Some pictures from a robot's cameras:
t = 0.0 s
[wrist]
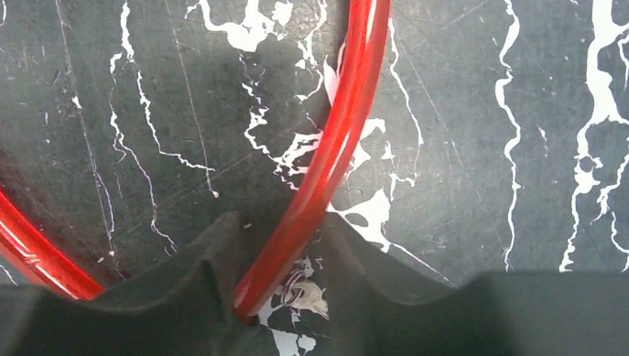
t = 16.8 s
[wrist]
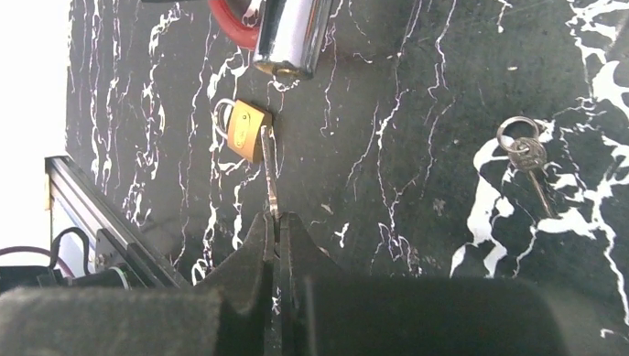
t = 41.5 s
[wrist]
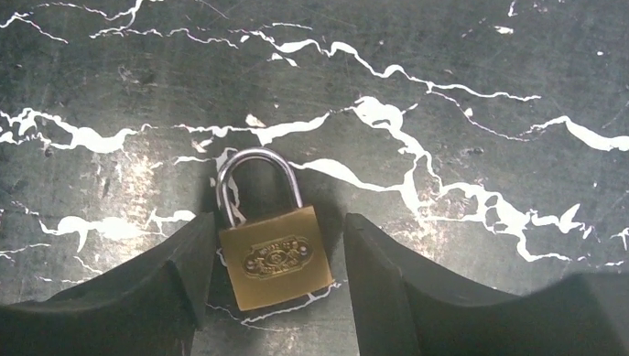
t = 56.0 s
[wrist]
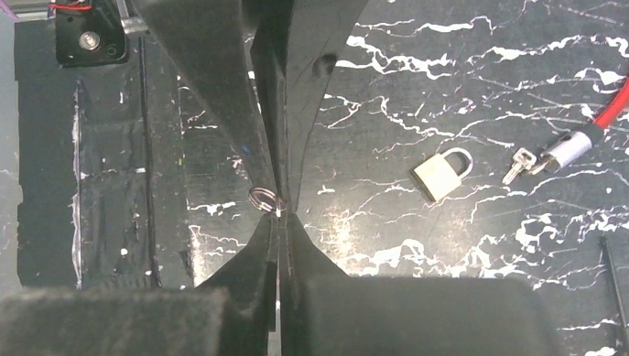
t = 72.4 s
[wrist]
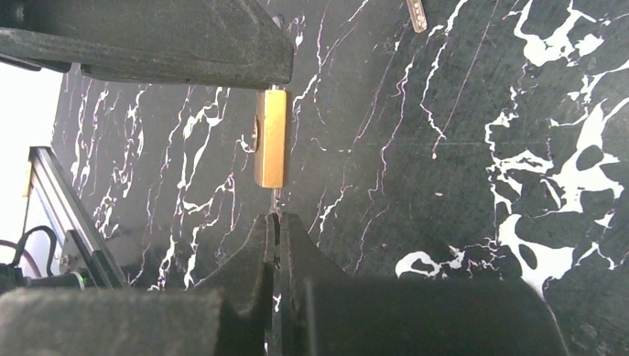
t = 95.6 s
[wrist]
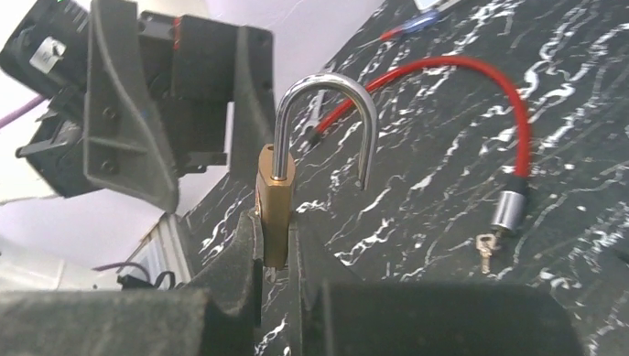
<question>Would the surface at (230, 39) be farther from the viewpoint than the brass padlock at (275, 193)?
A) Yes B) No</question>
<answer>A)</answer>
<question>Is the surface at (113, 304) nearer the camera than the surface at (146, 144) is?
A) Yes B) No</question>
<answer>A)</answer>
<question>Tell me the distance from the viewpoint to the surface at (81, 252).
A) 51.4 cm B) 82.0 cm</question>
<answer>B)</answer>
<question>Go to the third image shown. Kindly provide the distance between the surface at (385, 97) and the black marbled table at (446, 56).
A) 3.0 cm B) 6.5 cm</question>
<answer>A)</answer>
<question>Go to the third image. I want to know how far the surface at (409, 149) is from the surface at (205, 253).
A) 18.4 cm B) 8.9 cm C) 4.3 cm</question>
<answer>B)</answer>
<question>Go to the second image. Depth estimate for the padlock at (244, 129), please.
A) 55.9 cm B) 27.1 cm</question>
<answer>B)</answer>
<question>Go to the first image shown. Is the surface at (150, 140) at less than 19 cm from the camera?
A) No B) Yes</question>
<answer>B)</answer>
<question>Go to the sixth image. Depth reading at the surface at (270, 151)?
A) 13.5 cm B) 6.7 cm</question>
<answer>A)</answer>
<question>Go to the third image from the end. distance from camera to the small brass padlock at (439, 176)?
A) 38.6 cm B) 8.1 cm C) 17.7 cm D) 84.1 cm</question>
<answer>A)</answer>
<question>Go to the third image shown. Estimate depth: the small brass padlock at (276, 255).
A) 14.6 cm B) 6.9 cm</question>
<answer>A)</answer>
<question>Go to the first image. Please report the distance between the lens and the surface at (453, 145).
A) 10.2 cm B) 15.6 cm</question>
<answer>B)</answer>
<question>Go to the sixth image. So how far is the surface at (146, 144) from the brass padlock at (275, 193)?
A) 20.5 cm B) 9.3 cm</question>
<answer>B)</answer>
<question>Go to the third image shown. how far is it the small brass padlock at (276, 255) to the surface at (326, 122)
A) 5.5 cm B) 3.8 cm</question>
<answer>A)</answer>
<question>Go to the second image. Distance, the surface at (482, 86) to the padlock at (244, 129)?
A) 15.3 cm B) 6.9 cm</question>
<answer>A)</answer>
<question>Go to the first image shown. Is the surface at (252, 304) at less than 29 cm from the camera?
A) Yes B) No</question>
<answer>A)</answer>
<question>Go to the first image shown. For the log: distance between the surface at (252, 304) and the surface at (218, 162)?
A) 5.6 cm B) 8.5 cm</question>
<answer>A)</answer>
